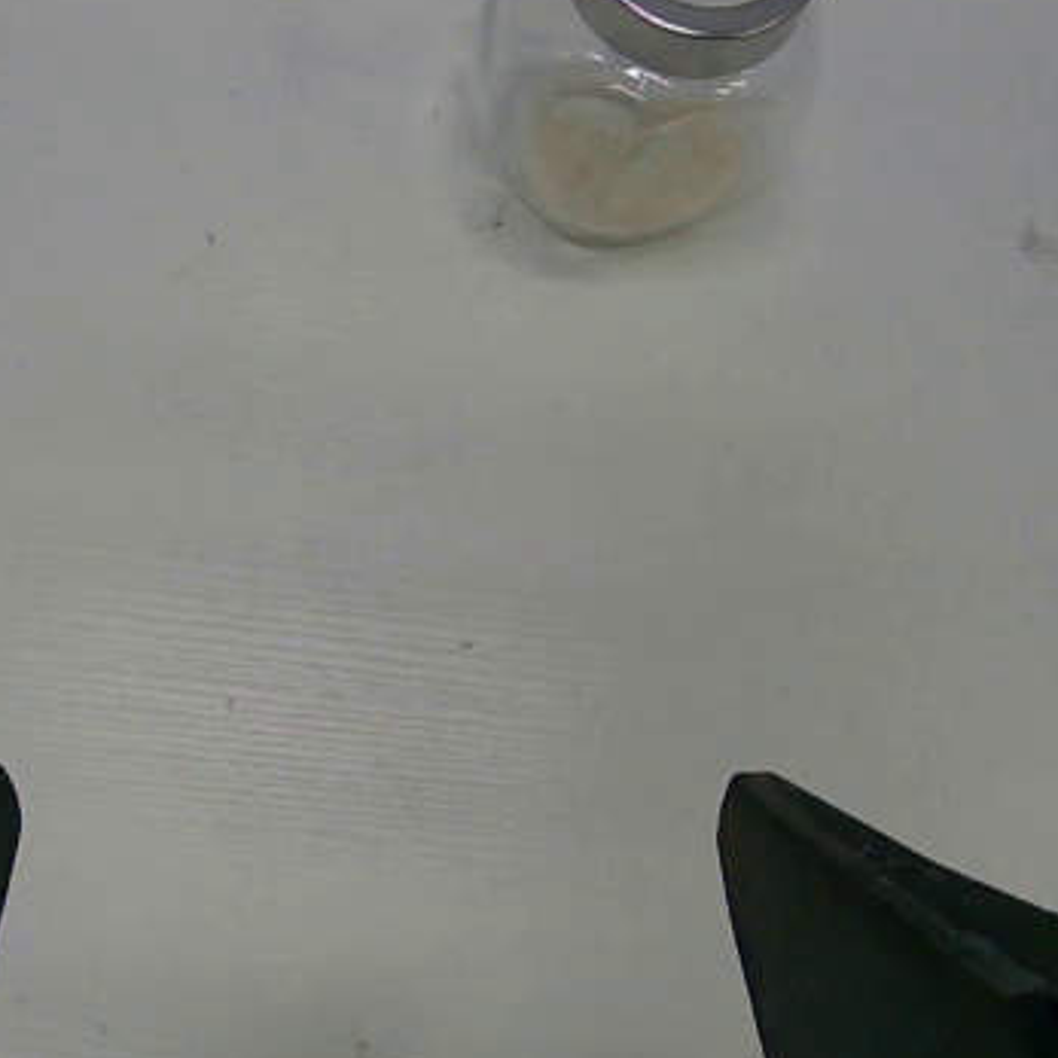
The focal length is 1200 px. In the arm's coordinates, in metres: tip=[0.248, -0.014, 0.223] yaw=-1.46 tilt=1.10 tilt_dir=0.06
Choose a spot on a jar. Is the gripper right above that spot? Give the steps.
Jar: at (644, 28)
Where the gripper would land: (319, 866)
Error right in the image ≈ 0.075 m
Error up in the image ≈ 0.208 m
Image right, in the arm's axes = (cos(yaw), sin(yaw)) = (cos(-1.46), sin(-1.46)) = (0.111, -0.994)
Image up, in the arm's axes = (-sin(yaw), cos(yaw)) = (0.994, 0.111)
Move = error right · image right + error up · image up = 0.075 · (0.111, -0.994) + 0.208 · (0.994, 0.111) = (0.215, -0.051) m
Goal = tip + move = (0.248, -0.014) + (0.215, -0.051) = (0.463, -0.065) m
Length of the move = √(0.215² + (-0.051)²) = 0.221 m
Lined up (within 0.02 m)? 0.221 ≥ 0.02, so no
